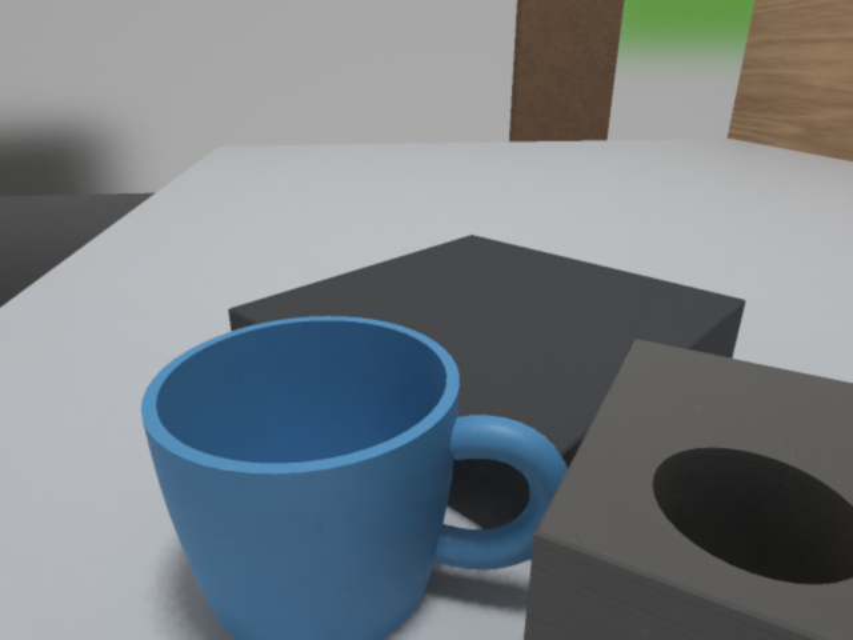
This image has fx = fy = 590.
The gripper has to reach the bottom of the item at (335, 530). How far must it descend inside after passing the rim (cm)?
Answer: 5
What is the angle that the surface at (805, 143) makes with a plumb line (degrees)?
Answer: 0
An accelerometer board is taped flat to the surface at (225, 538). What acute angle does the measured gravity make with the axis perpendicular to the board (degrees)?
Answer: 86
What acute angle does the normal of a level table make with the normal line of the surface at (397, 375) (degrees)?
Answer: 87
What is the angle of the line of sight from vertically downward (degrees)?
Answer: 66
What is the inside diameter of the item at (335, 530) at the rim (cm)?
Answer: 7
